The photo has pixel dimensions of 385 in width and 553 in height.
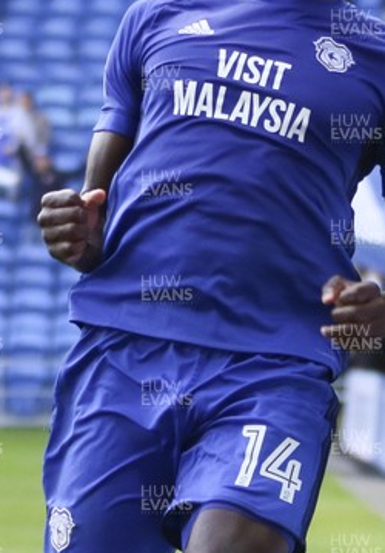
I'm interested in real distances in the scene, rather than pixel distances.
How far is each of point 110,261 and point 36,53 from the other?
21.1 m

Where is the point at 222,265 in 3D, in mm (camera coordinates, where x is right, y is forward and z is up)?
(65, 4582, 23)

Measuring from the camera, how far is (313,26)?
4.87 metres

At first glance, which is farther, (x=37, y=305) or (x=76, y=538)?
(x=37, y=305)

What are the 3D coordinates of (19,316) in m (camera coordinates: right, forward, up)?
(-1.87, 23.03, -0.43)

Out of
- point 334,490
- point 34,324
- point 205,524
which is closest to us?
point 205,524

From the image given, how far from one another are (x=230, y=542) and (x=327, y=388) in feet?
1.75

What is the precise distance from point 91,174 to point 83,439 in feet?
2.54

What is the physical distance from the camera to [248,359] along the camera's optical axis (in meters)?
4.54

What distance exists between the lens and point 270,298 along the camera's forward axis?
4.60 metres

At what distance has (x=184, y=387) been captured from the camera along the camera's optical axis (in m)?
4.51

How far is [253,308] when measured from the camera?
4.58 meters

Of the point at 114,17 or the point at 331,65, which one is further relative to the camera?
the point at 114,17

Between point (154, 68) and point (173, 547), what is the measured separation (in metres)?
1.11

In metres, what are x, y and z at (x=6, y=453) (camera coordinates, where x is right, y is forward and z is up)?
(-1.61, 18.61, -1.54)

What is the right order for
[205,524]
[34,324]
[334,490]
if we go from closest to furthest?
[205,524] < [334,490] < [34,324]

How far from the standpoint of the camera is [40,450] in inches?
745

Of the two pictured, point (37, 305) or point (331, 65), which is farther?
point (37, 305)

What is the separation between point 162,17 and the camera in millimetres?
5009

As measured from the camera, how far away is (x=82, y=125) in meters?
24.3

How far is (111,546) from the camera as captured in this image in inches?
178

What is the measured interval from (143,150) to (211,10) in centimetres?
40

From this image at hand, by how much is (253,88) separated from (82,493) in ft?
3.18
